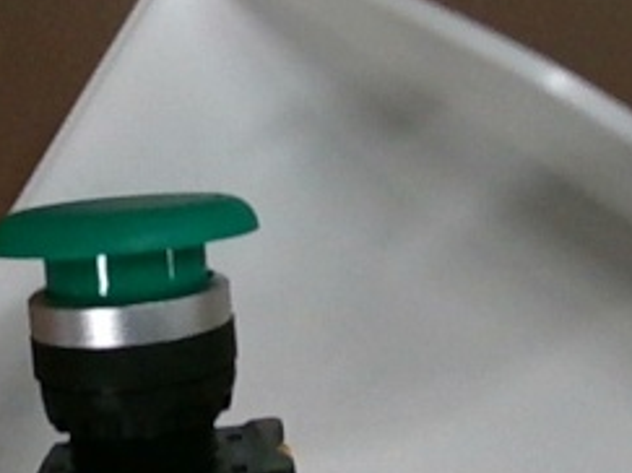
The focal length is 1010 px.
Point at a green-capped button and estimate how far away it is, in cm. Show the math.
Position in the image: (113, 250)
Edge pixels: (119, 199), (128, 303)
Size in pixels = √((128 − 119)² + (303 − 199)²) = 104 px
Physical size ≈ 1.4 cm
Depth = focal length × physical size / size in pixels = 1010 × 1.4 / 104 = 13.6 cm
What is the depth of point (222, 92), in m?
0.234
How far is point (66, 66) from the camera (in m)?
0.316
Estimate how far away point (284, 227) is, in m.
0.237
